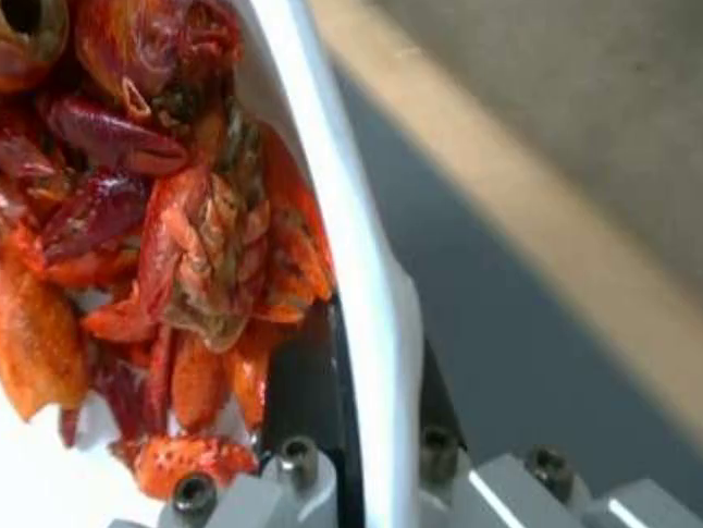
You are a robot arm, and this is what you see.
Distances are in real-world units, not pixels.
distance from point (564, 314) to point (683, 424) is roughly 58 mm
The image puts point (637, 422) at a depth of 242 mm.
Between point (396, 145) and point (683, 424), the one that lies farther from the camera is point (396, 145).
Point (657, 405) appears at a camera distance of 241 mm.
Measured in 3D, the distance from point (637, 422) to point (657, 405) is 10 mm.
